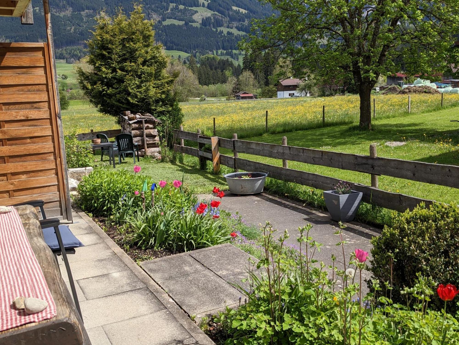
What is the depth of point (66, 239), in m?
3.44
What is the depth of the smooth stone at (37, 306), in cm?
135.2
